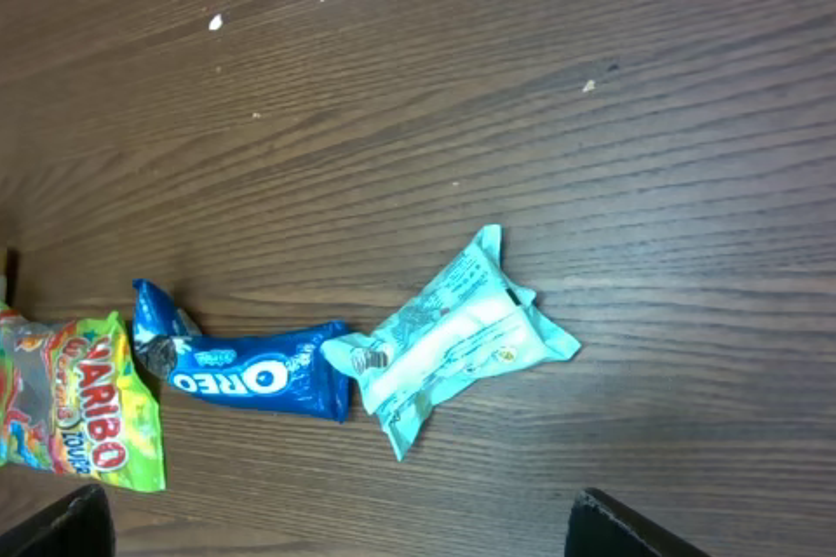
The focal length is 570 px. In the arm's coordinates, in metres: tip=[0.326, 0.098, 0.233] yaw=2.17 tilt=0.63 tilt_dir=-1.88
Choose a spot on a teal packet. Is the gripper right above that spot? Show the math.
Teal packet: at (471, 331)
Spot straight below the gripper: (514, 395)
Gap right in the image ≈ -0.016 m
Gap up in the image ≈ 0.035 m
Image right, in the arm's axes = (cos(yaw), sin(yaw)) = (cos(2.17), sin(2.17)) = (-0.564, 0.826)
Image up, in the arm's axes = (-sin(yaw), cos(yaw)) = (-0.826, -0.564)
Move = gap right · image right + gap up · image up = -0.016 · (-0.564, 0.826) + 0.035 · (-0.826, -0.564) = (-0.020, -0.033) m
Target = tip + move = (0.326, 0.098) + (-0.020, -0.033) = (0.306, 0.065) m
Distance to move = √((-0.020)² + (-0.033)²) = 0.039 m
Lined up (within 0.02 m)? 0.039 ≥ 0.02, so no
